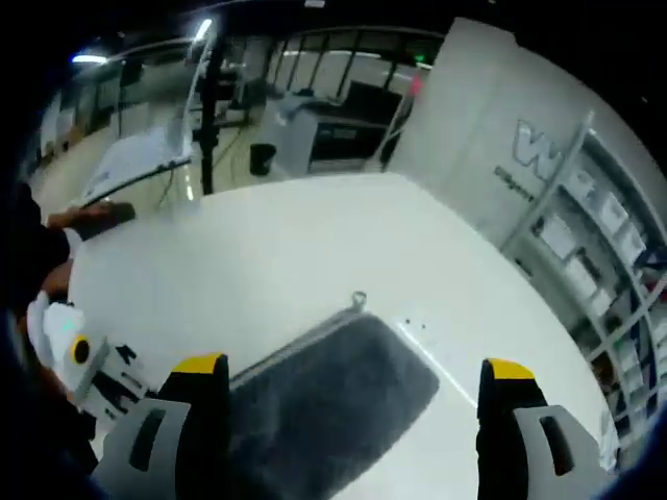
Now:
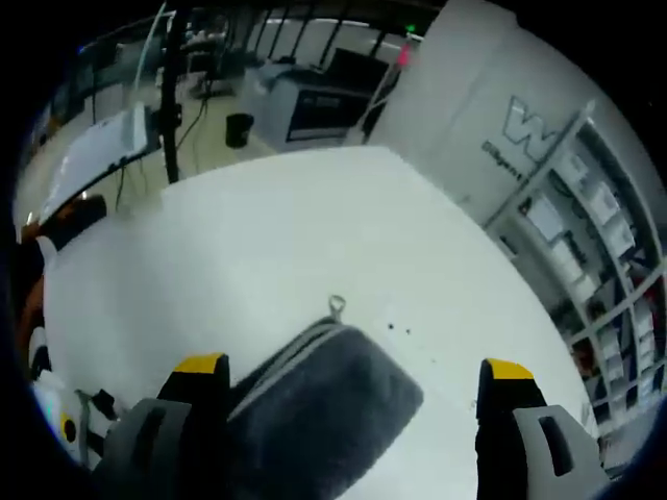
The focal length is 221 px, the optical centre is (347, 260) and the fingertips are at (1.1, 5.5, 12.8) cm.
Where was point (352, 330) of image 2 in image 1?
[372, 316]
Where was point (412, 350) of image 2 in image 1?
[427, 343]
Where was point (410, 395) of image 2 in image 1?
[425, 380]
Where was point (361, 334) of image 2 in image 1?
[379, 321]
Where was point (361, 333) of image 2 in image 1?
[379, 320]
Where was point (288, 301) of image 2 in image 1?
[314, 293]
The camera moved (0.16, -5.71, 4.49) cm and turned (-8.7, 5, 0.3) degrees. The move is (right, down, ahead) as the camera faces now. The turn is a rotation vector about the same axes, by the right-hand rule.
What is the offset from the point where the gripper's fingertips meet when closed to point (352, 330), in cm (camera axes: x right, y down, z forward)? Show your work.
Match in image 1: (372, 316)
Lens distortion: small
Without the rotation = (372, 316) rotated by (8.7, -5, -0.3) degrees = (352, 281)
Disparity in y = 281 - 330 = -49 px
Pixels from centre = 281 - 260 = 21 px
Depth = (focal length * move down - pixels from centre * move ahead) / disparity = (221 * (-5.71) - 21 * 4.49) / (-49) = (-1261.91 - 94.29) / (-49) = -1356.2 / (-49) = 27.7 cm
Right of the camera: about 0.7 cm
Down from the camera: about 9.1 cm
Offset = (right, down, depth) - fingertips = (0.7, 9.1, 27.7) - (1.1, 5.5, 12.8) = (-0.4, 3.6, 14.9) cm
Is that point where the fingertips would close? no
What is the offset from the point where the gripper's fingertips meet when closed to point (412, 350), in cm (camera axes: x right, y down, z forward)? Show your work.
Match in image 1: (427, 343)
Lens distortion: small
Without the rotation = (427, 343) rotated by (8.7, -5, -0.3) degrees = (403, 305)
Disparity in y = 305 - 350 = -45 px
Pixels from centre = 305 - 260 = 45 px
Depth = (focal length * move down - pixels from centre * move ahead) / disparity = (221 * (-5.71) - 45 * 4.49) / (-45) = (-1261.91 - 202.05) / (-45) = -1463.96 / (-45) = 32.5 cm
Right of the camera: about 10.4 cm
Down from the camera: about 14.5 cm
Offset = (right, down, depth) - fingertips = (10.4, 14.5, 32.5) - (1.1, 5.5, 12.8) = (9.3, 9.0, 19.7) cm
Is that point where the fingertips would close? no
